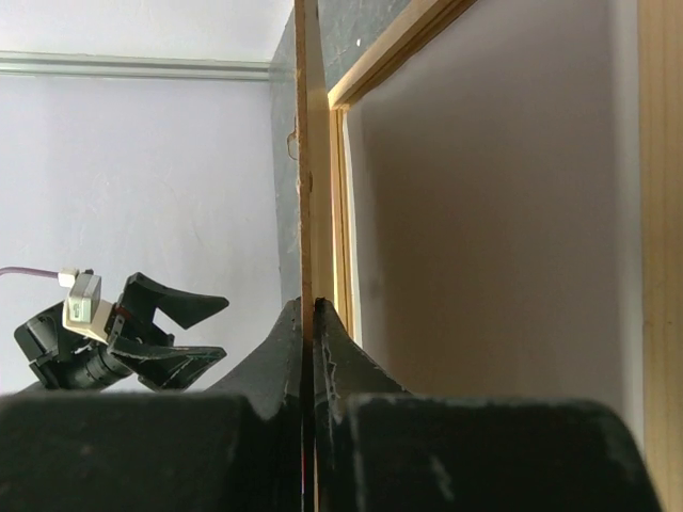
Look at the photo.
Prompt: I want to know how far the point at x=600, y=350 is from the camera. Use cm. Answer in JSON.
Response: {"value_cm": 17.8}

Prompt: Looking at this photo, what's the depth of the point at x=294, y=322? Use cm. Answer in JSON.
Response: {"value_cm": 11.9}

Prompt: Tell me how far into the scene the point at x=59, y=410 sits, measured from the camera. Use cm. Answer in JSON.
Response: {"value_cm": 3.2}

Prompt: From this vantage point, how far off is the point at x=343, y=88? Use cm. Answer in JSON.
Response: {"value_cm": 38.7}

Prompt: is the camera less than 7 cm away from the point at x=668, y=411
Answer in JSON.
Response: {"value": false}

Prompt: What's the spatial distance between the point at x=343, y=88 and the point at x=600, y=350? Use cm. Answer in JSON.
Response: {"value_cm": 29.0}

